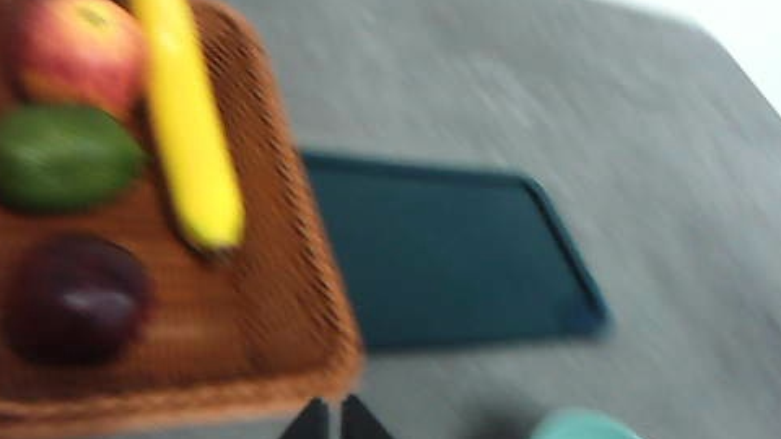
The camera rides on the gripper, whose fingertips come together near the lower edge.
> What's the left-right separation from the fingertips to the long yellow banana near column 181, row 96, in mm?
Roughly 90 mm left for the long yellow banana near column 181, row 96.
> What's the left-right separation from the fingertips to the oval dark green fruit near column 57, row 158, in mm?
Roughly 135 mm left for the oval dark green fruit near column 57, row 158.
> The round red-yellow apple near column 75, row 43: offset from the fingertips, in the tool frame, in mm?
The TCP reaches the round red-yellow apple near column 75, row 43 after a tool-frame translation of 137 mm left, 33 mm up and 293 mm forward.
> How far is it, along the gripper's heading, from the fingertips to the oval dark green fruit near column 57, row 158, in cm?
Approx. 24.3 cm.
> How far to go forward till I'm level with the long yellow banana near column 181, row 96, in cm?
32.1 cm from the fingertips.
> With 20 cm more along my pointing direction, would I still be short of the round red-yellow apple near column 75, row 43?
yes
